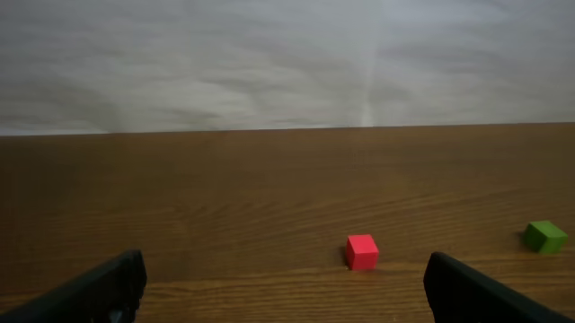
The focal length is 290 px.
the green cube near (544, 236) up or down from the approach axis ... down
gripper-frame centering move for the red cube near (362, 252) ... right by 7.4cm and down by 14.5cm
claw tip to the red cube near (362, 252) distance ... 23.1cm
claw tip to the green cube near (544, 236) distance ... 39.1cm
